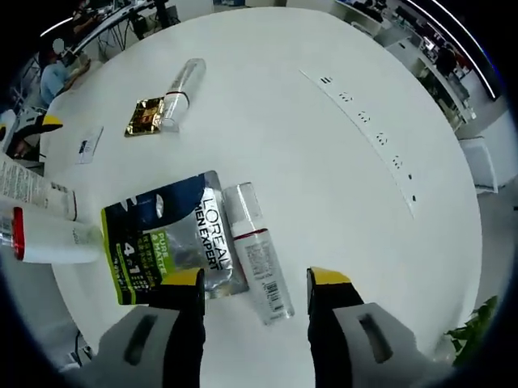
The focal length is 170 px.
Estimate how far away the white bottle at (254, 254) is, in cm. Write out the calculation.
True size ≈ 2.6 cm
Opposite edges: (240, 259), (273, 248)
Size in the image = sqrt((273 - 240)^2 + (259 - 248)^2) = 35 px
Distance from the camera = focal length * true size / size in the image = 170 * 2.6 / 35 = 12.6 cm
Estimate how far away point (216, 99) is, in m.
0.19
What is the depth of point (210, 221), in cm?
15.1
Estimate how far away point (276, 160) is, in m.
0.17
